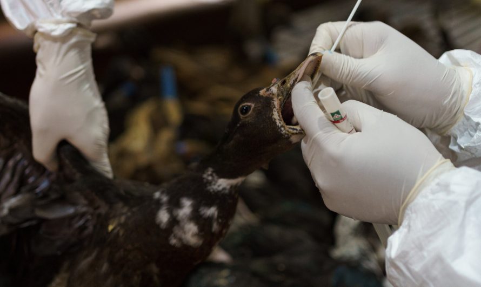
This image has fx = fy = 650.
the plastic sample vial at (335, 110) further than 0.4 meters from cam Yes.
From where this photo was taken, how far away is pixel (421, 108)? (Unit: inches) Approximately 24.7 inches.
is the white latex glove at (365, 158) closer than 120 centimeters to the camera Yes.
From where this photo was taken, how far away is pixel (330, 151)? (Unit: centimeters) Approximately 57.6 centimeters.
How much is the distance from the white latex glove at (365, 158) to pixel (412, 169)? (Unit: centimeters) Approximately 4.1 centimeters.
